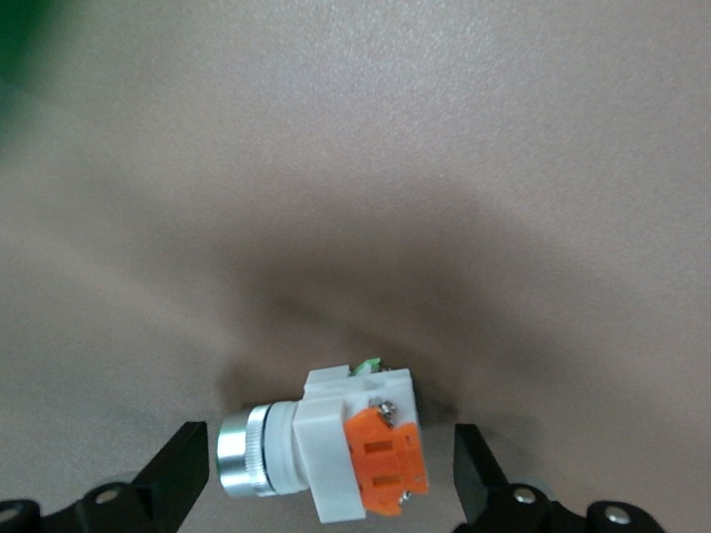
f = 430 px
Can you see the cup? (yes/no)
No.
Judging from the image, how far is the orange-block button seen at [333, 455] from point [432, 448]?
45 mm.
